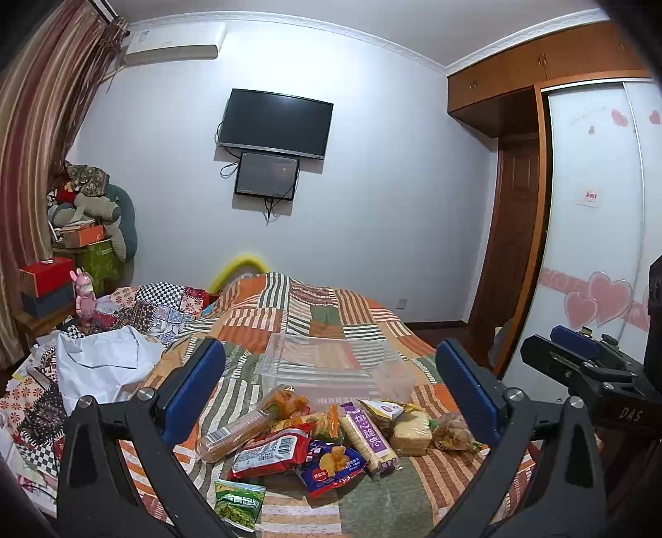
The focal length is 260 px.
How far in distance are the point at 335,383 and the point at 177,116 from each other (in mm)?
1904

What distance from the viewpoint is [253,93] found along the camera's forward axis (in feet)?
4.46

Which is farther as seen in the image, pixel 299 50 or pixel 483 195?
pixel 483 195

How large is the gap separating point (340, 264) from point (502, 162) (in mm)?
1891

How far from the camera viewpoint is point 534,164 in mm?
1542

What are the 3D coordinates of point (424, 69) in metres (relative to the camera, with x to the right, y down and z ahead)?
(0.837, -1.785, 1.662)

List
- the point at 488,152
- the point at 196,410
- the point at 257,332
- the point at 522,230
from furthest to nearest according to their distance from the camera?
the point at 488,152 > the point at 522,230 > the point at 257,332 > the point at 196,410

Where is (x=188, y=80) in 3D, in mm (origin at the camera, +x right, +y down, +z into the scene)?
(-1042, -1355, 1246)

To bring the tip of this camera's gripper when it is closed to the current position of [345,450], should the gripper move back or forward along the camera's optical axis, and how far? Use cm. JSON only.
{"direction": "forward", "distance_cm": 10.6}

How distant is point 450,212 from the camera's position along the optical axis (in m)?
2.04

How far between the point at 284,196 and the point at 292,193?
5.8 centimetres

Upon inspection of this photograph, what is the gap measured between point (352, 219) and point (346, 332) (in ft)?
3.81

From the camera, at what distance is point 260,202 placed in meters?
1.63

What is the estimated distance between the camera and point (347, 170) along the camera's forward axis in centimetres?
173.2

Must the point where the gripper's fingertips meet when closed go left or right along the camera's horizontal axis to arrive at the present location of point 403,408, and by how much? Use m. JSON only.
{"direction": "right", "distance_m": 0.104}

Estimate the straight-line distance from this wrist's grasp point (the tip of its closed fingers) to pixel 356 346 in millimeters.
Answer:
418

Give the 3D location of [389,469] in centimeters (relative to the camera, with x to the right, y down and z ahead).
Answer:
(7.2, 25.2, 23.5)

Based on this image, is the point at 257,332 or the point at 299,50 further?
the point at 299,50

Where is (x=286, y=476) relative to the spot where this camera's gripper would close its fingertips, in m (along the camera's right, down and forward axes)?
(-0.055, 0.218, 0.094)

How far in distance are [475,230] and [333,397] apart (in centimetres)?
234.1

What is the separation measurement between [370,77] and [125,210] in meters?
2.06

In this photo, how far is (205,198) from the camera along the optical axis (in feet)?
4.99

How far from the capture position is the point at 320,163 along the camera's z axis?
5.482 ft

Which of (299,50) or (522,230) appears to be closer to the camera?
(299,50)

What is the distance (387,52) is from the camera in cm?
154.9

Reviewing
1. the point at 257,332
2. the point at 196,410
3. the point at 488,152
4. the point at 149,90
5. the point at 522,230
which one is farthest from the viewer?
the point at 488,152

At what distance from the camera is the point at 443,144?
1.88m
